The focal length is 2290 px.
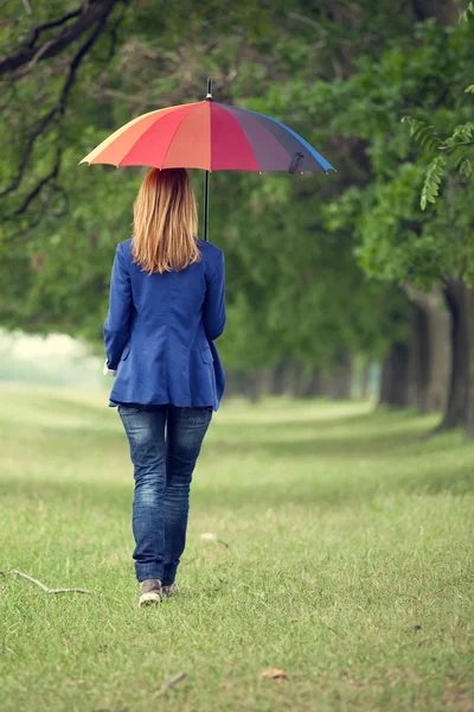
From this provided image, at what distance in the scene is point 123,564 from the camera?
1577 centimetres

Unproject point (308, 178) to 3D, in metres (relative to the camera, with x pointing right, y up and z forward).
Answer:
(1.34, 3.30, 42.72)

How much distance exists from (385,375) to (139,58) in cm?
4703

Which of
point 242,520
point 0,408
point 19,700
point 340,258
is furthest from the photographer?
point 0,408

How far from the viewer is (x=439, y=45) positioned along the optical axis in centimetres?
2912

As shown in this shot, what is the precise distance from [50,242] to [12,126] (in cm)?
1022

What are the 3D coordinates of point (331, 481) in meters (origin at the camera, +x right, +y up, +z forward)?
(1.26, -1.68, 30.77)

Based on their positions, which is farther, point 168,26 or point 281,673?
point 168,26

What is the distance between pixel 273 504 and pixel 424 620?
46.7 ft

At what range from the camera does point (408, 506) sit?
2259 centimetres

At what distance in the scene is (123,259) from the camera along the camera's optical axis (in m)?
12.2

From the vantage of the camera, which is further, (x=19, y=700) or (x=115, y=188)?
(x=115, y=188)

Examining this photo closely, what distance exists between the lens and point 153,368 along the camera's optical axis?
12.2m

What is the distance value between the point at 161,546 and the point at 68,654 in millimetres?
2140

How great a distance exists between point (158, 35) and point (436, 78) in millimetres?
3652

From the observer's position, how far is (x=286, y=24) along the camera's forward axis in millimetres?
37094

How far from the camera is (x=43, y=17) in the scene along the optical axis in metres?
24.8

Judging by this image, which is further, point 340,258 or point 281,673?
point 340,258

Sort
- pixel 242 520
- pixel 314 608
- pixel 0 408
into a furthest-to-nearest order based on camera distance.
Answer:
pixel 0 408 > pixel 242 520 > pixel 314 608

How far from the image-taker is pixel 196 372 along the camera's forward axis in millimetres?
12422

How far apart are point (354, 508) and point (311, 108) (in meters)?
8.46

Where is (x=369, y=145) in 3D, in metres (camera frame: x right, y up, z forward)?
(2.22, 3.53, 38.47)

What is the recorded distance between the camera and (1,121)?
2719cm
